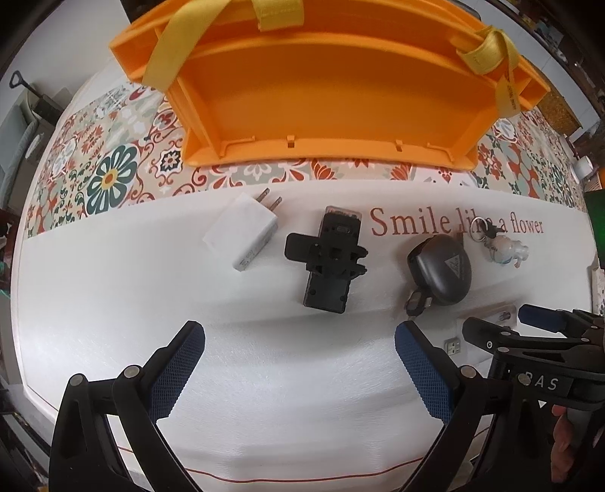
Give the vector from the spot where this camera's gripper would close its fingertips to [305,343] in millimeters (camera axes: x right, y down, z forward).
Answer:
(4, 28, 30)

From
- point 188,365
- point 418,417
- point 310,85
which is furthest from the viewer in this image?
point 418,417

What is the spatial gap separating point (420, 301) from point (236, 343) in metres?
0.135

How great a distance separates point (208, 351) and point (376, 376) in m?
0.130

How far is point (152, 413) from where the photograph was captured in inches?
2.11

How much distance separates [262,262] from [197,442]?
0.561ft

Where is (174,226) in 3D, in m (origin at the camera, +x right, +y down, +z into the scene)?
(-0.109, -0.027, 0.180)

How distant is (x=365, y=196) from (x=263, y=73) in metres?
0.125

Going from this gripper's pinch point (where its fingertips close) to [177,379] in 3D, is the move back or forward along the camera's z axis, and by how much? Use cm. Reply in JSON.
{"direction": "back", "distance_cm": 5.5}

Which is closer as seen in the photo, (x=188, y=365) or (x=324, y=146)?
(x=188, y=365)

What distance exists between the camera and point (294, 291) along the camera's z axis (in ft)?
0.553

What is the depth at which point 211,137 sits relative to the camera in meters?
0.149

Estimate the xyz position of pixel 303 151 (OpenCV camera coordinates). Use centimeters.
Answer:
(0.3, -8.6, 17.7)

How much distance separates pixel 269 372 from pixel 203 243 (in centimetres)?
11.3

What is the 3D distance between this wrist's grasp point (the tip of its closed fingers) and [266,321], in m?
0.043

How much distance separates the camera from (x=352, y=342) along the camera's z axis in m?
0.160

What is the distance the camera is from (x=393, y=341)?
0.525 ft

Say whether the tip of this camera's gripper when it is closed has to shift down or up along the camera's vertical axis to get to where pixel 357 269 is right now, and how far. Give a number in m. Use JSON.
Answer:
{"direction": "up", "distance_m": 0.027}

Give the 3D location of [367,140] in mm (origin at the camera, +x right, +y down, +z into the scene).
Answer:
(59, -102, 178)

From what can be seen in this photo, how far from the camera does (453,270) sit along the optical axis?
0.142 metres

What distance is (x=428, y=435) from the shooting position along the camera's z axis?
0.139 metres

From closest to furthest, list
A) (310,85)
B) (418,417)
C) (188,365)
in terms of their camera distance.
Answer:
(188,365) < (310,85) < (418,417)

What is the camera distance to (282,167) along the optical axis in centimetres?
19.1

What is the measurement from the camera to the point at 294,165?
191 millimetres

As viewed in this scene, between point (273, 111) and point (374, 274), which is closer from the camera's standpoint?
point (273, 111)

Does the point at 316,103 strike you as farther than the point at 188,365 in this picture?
Yes

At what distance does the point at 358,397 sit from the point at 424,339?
9.6cm
